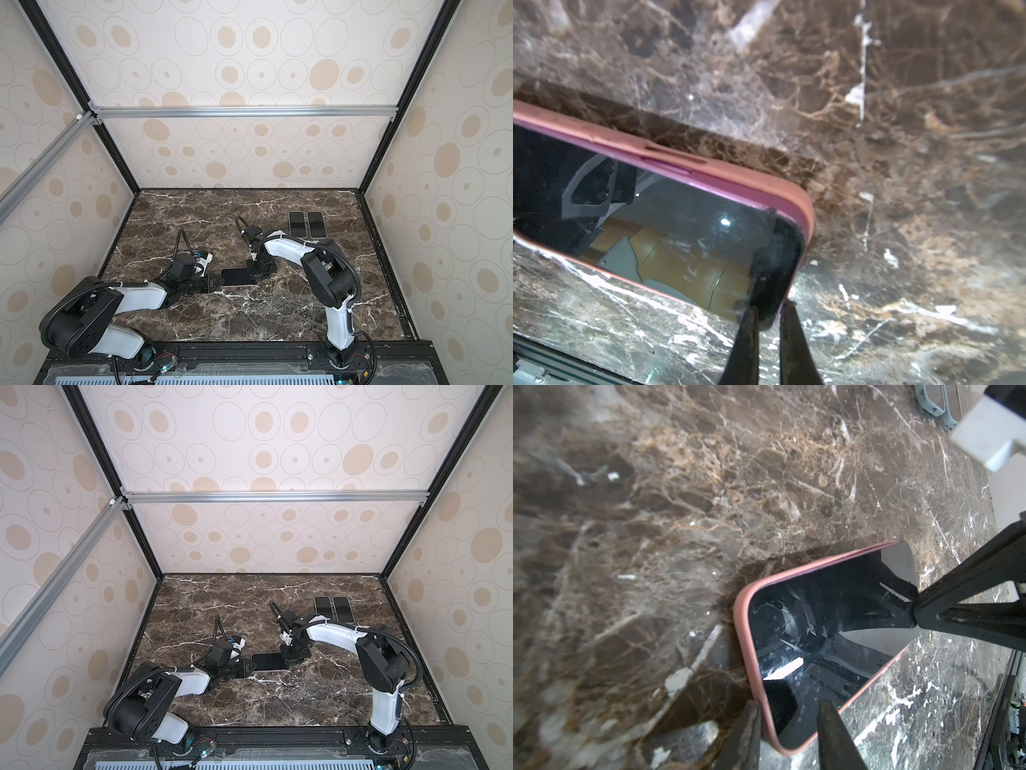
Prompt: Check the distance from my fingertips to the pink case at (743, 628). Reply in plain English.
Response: Straight-line range from the fingertips to the pink case at (743, 628): 3.9 centimeters.

